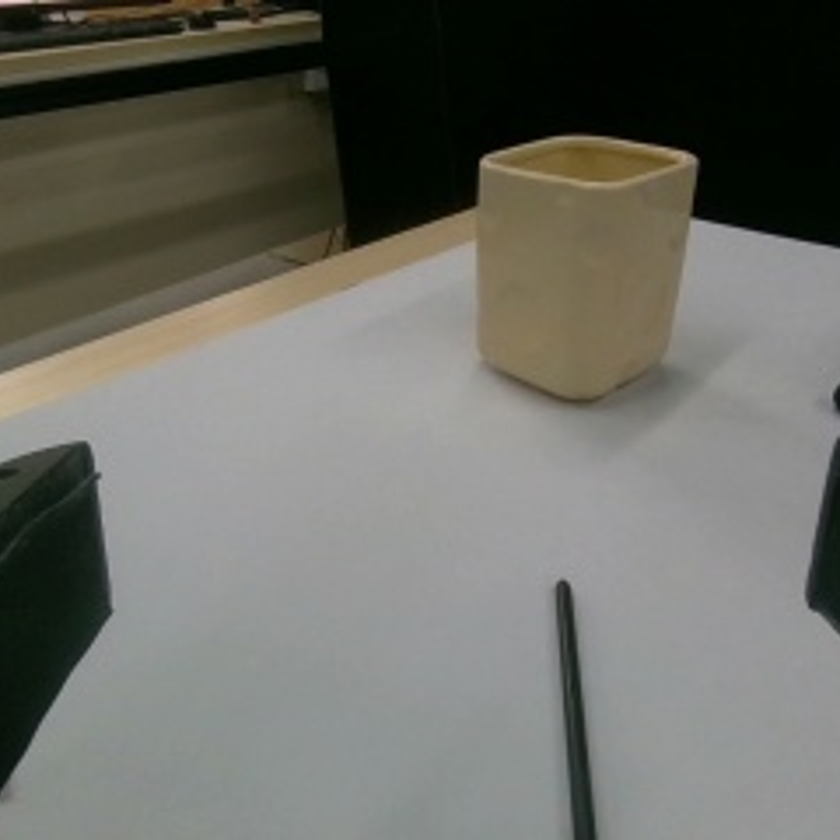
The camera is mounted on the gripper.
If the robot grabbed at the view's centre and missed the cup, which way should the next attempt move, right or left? right
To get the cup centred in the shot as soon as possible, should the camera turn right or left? right
